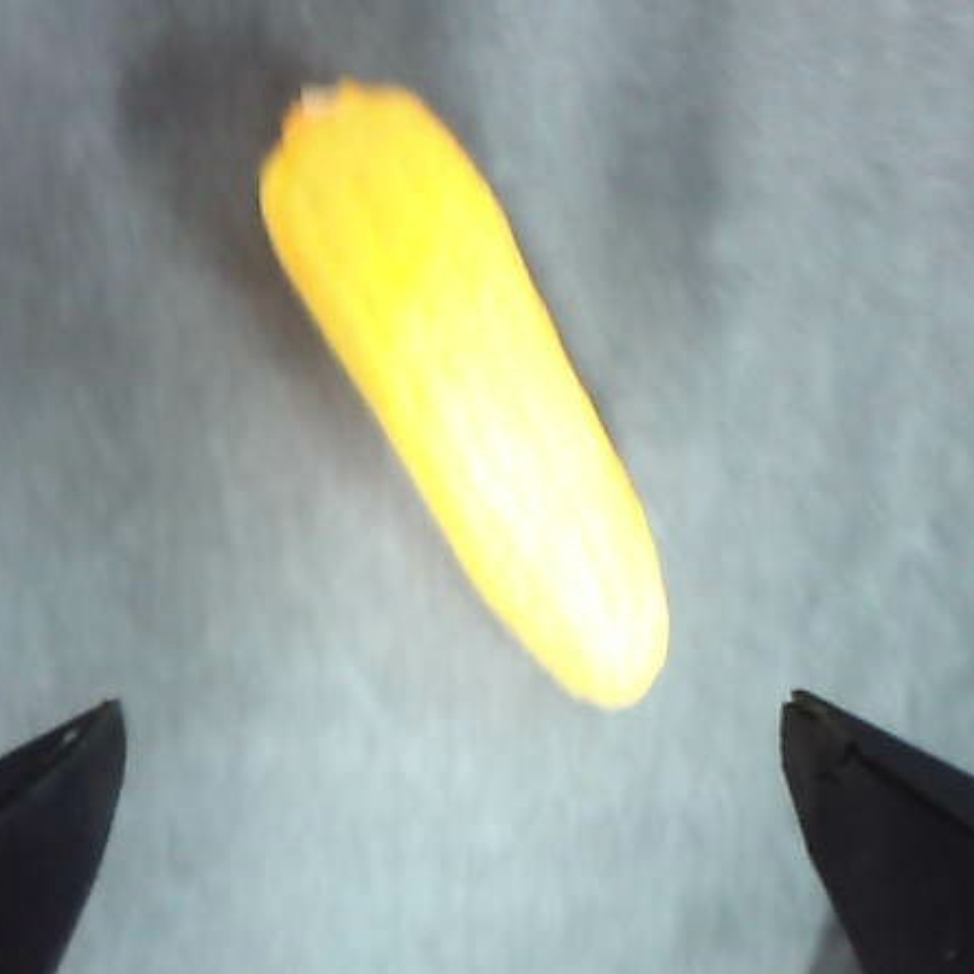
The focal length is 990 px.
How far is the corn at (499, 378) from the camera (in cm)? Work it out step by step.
Physical size ≈ 3.9 cm
Edge pixels: (390, 445), (561, 342)
Size in pixels = √((561 − 390)² + (445 − 342)²) = 200 px
Depth = focal length × physical size ÷ size in pixels = 990 × 3.9 ÷ 200 = 19.3 cm
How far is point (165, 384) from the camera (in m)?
0.211
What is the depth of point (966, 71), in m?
0.246
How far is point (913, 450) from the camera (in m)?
0.255
